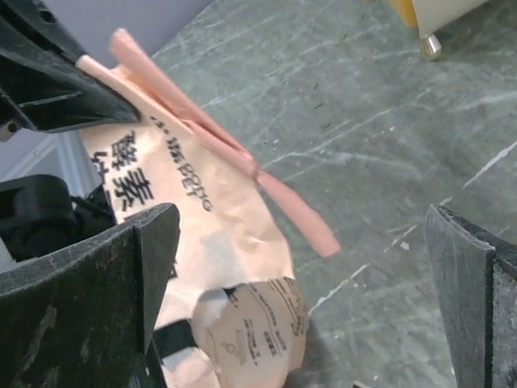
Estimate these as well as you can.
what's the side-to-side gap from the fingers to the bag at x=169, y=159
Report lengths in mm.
left by 88 millimetres
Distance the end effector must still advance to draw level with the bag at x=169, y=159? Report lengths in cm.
9.1 centimetres
